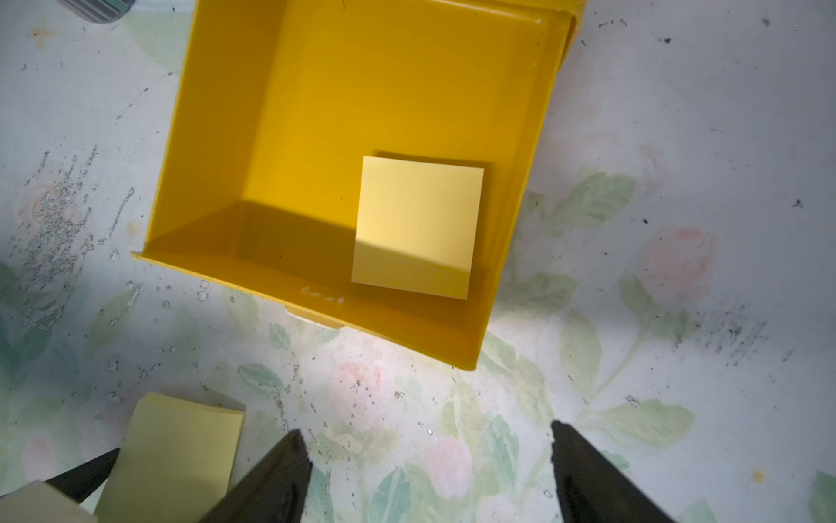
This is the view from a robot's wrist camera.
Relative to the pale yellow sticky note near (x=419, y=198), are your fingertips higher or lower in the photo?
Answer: lower
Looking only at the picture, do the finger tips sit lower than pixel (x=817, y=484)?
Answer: no
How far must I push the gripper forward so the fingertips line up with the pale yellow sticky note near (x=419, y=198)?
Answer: roughly 4.9in
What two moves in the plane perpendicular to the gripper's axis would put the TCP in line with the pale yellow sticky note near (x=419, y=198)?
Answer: left by 0.3in, up by 1.7in
